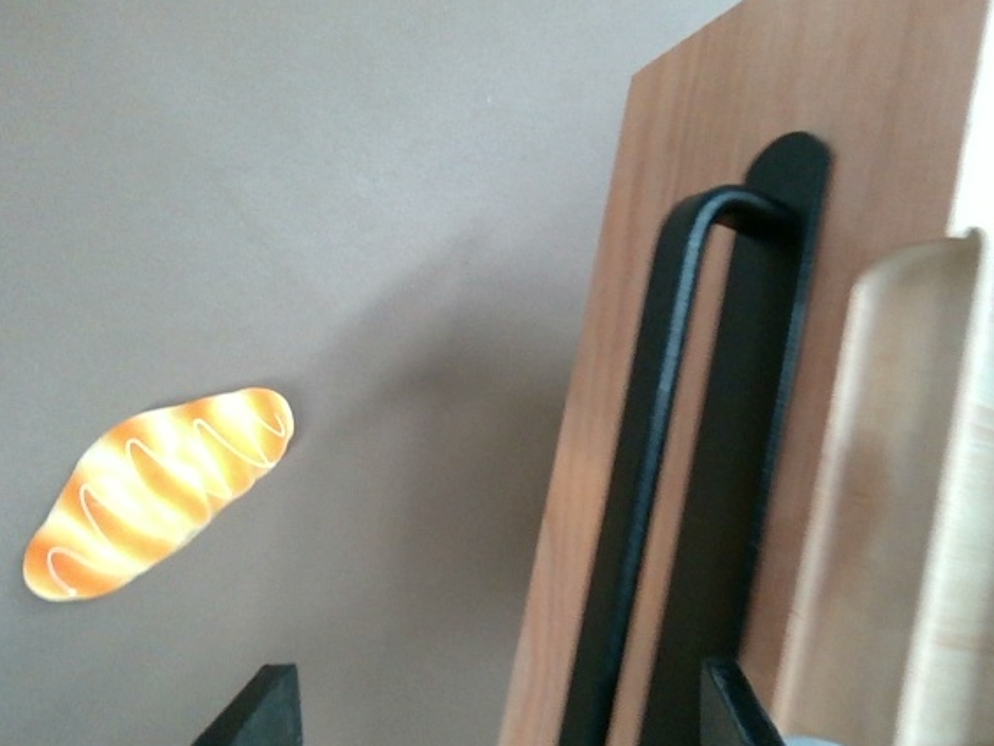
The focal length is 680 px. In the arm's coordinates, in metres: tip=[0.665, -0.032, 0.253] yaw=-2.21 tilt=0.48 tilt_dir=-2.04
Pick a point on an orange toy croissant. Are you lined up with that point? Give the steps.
Orange toy croissant: pixel (157, 477)
Going straight down, the gripper lands at: (323, 482)
Offset right in the image ≈ -0.080 m
Offset up in the image ≈ 0.015 m
Image right, in the arm's axes = (cos(yaw), sin(yaw)) = (cos(-2.21), sin(-2.21)) = (-0.597, -0.803)
Image up, in the arm's axes = (-sin(yaw), cos(yaw)) = (0.803, -0.597)
Move = offset right × image right + offset up × image up = -0.080 × (-0.597, -0.803) + 0.015 × (0.803, -0.597) = (0.060, 0.055) m
Target = tip + move = (0.665, -0.032) + (0.060, 0.055) = (0.725, 0.023) m
Length of the move = √(0.060² + 0.055²) = 0.081 m
Lined up (within 0.02 m)? 0.081 ≥ 0.02, so no
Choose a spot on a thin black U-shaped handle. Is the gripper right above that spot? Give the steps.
Thin black U-shaped handle: pixel (771, 210)
Going straight down, the gripper lands at: (323, 482)
Offset right in the image ≈ 0.072 m
Offset up in the image ≈ 0.103 m
Image right, in the arm's axes = (cos(yaw), sin(yaw)) = (cos(-2.21), sin(-2.21)) = (-0.597, -0.803)
Image up, in the arm's axes = (-sin(yaw), cos(yaw)) = (0.803, -0.597)
Move = offset right × image right + offset up × image up = 0.072 × (-0.597, -0.803) + 0.103 × (0.803, -0.597) = (0.040, -0.119) m
Target = tip + move = (0.665, -0.032) + (0.040, -0.119) = (0.705, -0.151) m
Length of the move = √(0.040² + (-0.119)²) = 0.126 m
Lined up (within 0.02 m)? 0.126 ≥ 0.02, so no
